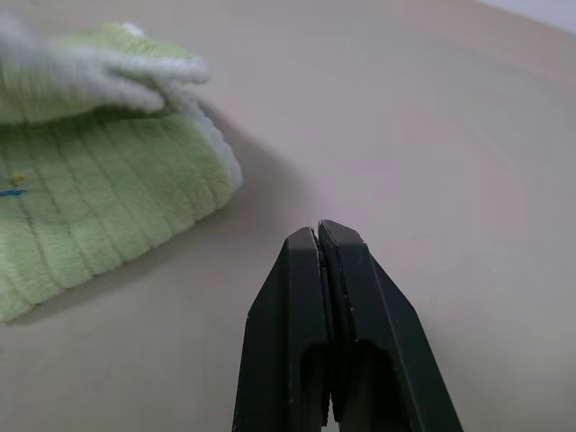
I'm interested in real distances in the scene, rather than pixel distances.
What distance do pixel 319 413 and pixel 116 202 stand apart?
5.32 inches

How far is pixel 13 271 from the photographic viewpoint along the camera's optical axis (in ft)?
0.468

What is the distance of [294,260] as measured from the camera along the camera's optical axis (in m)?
0.074

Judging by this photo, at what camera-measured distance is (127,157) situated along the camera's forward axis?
0.571 feet

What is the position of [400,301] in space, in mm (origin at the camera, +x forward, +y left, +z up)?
(67, -22, -16)

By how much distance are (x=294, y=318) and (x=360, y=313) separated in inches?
0.45

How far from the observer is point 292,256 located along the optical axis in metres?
0.075

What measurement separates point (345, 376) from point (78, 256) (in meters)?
0.131

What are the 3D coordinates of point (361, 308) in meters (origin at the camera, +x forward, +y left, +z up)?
(0.062, -0.014, -0.016)

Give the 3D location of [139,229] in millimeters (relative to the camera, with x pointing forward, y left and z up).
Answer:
(157, 64, -6)

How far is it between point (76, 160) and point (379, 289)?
164mm

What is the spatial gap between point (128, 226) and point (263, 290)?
108 millimetres

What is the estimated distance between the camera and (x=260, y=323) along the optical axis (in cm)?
6.4

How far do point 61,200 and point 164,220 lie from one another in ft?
0.157

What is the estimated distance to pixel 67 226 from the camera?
0.154 metres

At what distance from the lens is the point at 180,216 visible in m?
0.164

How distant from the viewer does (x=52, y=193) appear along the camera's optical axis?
16.2 centimetres

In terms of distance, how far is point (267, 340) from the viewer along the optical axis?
0.201 ft
